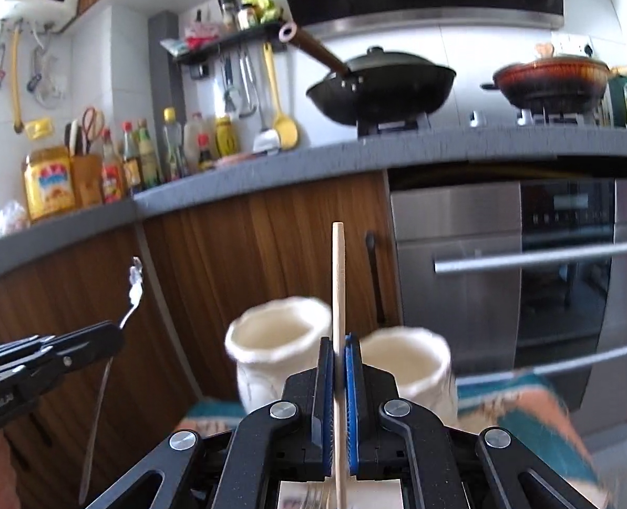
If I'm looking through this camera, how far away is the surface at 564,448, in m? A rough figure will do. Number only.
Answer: 0.19
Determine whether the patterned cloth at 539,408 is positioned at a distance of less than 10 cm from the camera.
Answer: Nope
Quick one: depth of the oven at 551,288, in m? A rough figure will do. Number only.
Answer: 0.43
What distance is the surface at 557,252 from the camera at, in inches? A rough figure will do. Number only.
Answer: 15
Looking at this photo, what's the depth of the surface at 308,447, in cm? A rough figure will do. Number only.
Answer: 7
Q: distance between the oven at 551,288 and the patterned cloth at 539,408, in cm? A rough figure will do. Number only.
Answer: 26
